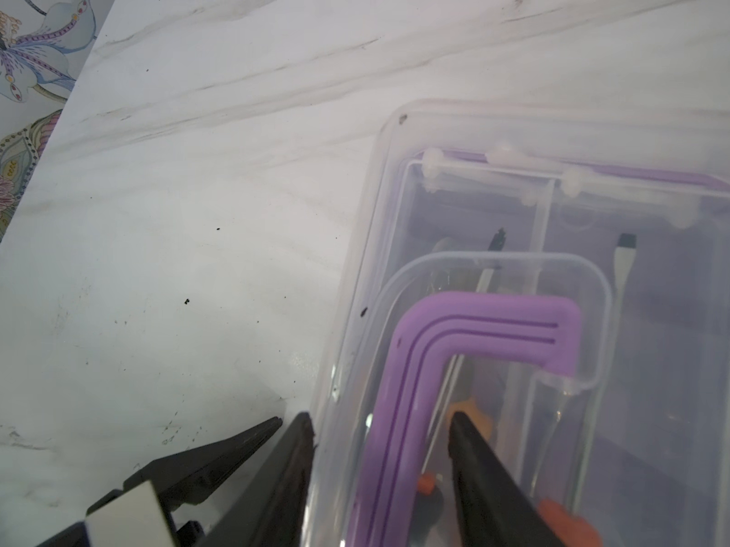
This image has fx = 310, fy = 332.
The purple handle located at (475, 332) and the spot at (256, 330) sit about 8 in from each other.
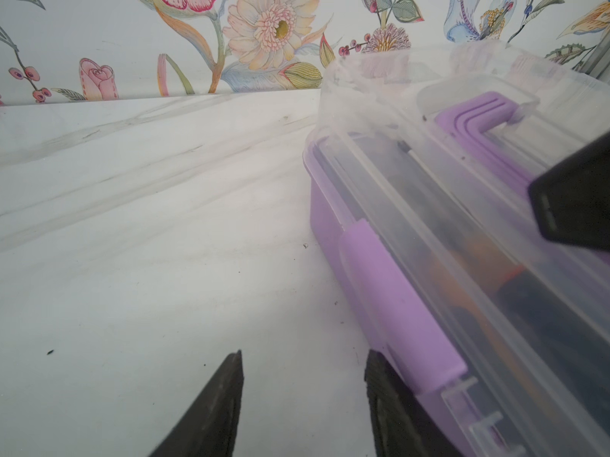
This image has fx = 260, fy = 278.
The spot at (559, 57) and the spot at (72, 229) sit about 33 in from each other.
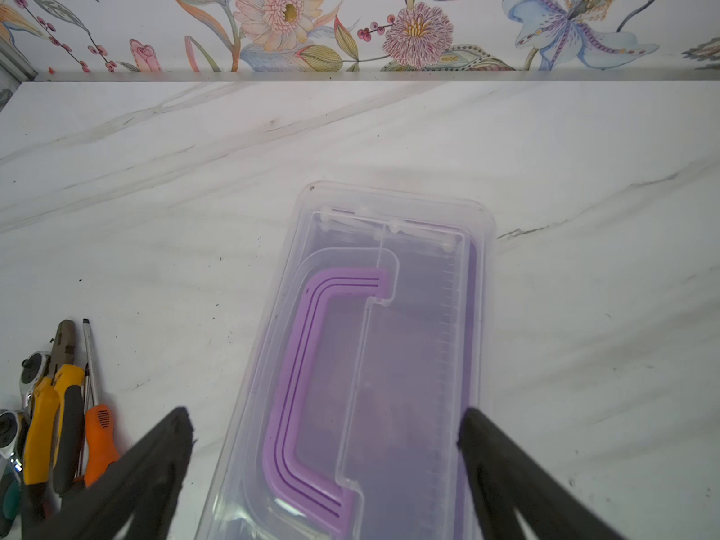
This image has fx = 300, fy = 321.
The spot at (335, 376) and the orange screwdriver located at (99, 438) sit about 9 in from each other.
